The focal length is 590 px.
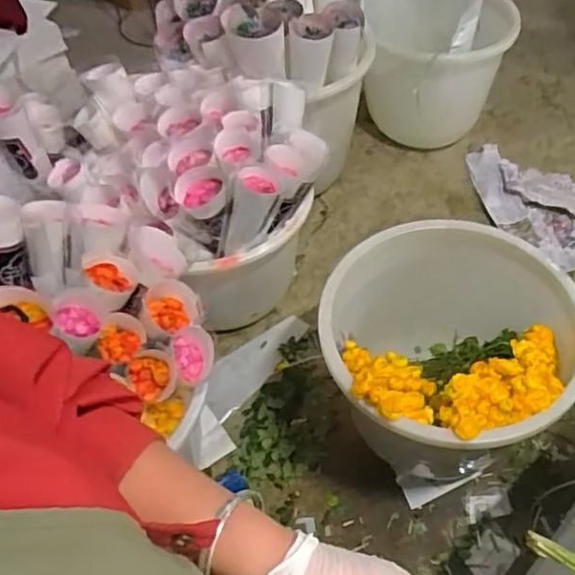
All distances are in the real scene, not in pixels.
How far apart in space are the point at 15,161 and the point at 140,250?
1.230 ft

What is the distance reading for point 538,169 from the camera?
2207mm

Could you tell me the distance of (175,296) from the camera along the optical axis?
1.304 m

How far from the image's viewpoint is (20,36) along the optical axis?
2.193 m

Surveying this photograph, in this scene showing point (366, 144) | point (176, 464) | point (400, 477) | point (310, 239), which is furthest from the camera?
point (366, 144)

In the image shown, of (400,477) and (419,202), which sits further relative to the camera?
(419,202)

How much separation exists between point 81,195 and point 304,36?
770 mm

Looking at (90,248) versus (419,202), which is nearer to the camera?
(90,248)

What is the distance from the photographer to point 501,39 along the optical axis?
1.921 m

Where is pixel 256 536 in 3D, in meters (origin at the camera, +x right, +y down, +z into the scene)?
(-0.017, 0.147, 0.346)

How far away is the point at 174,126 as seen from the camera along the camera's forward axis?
149.9cm

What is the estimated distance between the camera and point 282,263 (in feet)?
5.204

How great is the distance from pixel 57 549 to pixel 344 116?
1823mm

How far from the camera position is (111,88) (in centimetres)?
156.4

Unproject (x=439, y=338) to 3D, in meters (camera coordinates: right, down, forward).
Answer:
(0.422, 0.142, 1.584)

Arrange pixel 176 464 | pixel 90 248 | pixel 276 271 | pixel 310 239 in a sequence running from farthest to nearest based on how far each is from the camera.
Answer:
pixel 310 239, pixel 276 271, pixel 90 248, pixel 176 464

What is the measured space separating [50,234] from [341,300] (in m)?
0.665

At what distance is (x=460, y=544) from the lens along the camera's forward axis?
4.421 feet

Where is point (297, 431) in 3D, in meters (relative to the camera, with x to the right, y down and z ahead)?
(0.036, 0.384, 1.569)

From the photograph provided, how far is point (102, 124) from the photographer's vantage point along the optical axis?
1547mm

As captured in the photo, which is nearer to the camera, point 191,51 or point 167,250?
point 167,250

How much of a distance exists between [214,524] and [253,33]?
143.2cm

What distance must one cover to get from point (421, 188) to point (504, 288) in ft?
2.993
